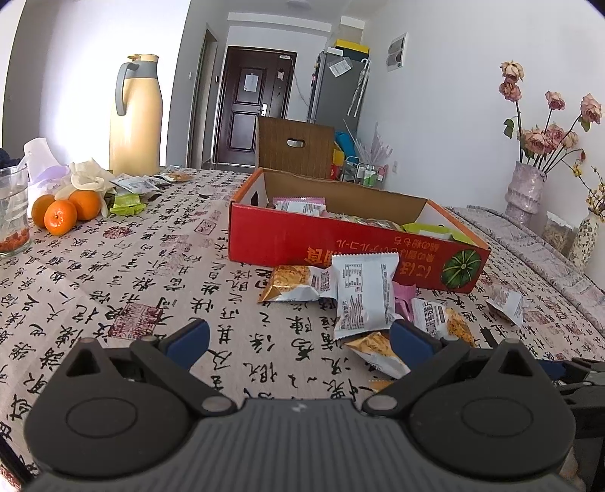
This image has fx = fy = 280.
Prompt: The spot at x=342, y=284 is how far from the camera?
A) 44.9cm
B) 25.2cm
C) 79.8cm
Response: B

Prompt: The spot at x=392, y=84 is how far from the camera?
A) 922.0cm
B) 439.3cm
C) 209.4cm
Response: C

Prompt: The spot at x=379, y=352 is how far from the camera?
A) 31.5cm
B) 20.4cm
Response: B

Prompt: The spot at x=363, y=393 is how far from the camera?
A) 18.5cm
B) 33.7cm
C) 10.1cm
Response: A

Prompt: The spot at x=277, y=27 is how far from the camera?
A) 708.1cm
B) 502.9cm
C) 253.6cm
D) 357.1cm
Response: D

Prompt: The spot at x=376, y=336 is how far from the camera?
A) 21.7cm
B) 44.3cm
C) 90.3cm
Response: A

